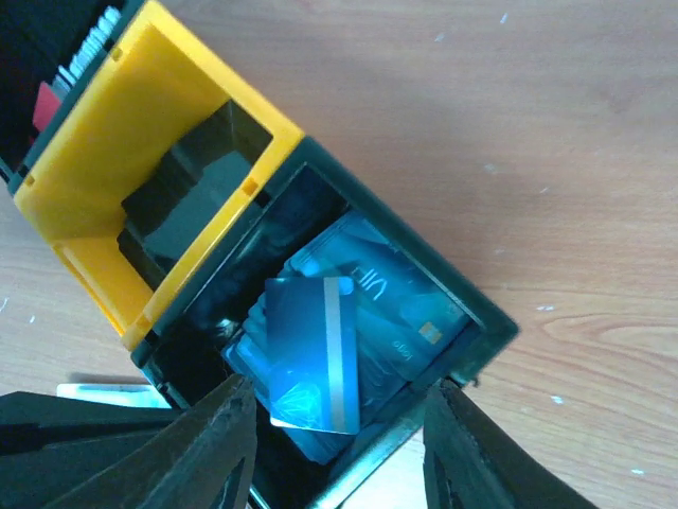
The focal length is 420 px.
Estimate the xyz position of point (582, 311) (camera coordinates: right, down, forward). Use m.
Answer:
(0.127, 0.031, 0.215)

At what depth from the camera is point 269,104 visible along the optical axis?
189mm

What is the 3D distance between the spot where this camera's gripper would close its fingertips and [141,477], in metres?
0.051

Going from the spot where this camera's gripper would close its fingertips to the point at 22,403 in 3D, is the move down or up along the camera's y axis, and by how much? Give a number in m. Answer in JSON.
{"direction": "down", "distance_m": 0.023}

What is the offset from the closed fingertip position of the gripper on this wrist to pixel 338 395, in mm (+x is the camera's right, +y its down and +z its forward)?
(-2, 45, 131)

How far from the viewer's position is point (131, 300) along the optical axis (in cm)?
26.7

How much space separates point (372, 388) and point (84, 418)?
0.441 feet

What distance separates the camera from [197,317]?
215 mm

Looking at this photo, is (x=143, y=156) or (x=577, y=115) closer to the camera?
(x=577, y=115)

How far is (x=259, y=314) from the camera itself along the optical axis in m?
0.245

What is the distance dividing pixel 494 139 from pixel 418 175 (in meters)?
0.046

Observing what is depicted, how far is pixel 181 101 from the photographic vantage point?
25.6 cm

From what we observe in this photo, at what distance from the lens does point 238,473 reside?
0.083 m

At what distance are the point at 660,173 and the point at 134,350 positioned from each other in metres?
0.280

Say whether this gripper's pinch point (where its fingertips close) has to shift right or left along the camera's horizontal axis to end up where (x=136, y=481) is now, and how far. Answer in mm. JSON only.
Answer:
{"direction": "left", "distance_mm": 27}

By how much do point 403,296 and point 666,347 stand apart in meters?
0.131

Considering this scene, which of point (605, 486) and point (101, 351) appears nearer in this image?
point (605, 486)

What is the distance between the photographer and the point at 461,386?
0.521 feet

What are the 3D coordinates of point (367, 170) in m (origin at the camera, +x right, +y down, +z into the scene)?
(0.017, -0.050, 0.255)

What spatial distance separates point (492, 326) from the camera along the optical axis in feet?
0.509

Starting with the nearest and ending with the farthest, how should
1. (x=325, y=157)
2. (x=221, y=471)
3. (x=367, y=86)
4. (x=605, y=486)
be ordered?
(x=221, y=471)
(x=325, y=157)
(x=605, y=486)
(x=367, y=86)

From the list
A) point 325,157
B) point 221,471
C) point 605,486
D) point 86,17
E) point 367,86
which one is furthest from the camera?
point 86,17

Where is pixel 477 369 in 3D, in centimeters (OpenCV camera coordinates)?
(5.3, 4.4, 15.7)

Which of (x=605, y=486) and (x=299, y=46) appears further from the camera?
(x=299, y=46)

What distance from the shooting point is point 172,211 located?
276 millimetres

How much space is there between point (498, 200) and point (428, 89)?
0.078m

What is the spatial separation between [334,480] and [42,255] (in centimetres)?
30.9
